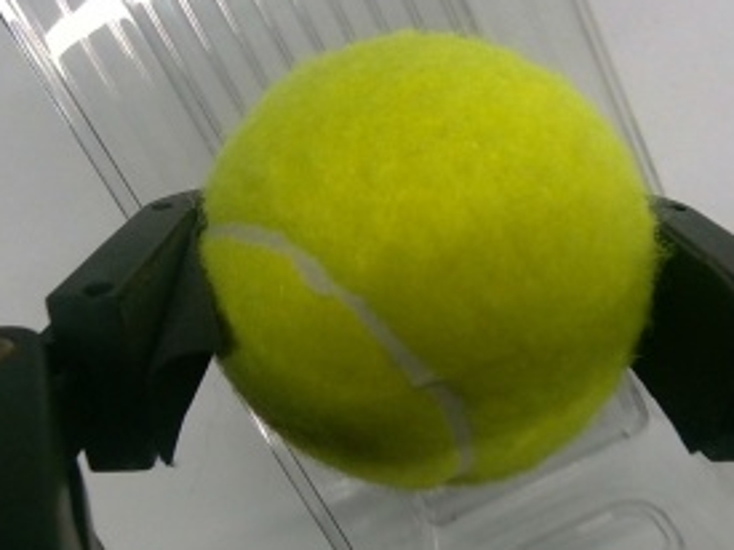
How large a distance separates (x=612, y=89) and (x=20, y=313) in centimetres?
20.9

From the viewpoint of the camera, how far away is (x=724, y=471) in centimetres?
21.3

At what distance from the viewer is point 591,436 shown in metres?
0.210

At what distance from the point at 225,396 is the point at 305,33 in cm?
12.4

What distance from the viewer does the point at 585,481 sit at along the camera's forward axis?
0.703 ft

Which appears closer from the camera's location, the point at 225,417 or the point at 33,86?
the point at 33,86

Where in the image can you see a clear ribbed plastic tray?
[222, 65]

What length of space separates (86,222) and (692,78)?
0.661 feet

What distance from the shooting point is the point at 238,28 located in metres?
0.176

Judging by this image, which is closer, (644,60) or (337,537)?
(644,60)

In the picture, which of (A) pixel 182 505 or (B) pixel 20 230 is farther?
(A) pixel 182 505

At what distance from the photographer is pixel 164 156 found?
0.609 ft

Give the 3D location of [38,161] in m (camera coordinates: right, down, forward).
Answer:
(-0.104, -0.036, 0.186)

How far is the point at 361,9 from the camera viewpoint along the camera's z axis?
0.174m

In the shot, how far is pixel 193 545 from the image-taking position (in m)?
0.220

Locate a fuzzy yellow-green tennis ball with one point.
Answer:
(428, 257)

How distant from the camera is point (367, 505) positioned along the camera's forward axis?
0.709 feet

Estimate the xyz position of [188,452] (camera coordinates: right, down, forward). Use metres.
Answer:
(-0.064, 0.064, 0.211)

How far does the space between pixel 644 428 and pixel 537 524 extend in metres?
0.054
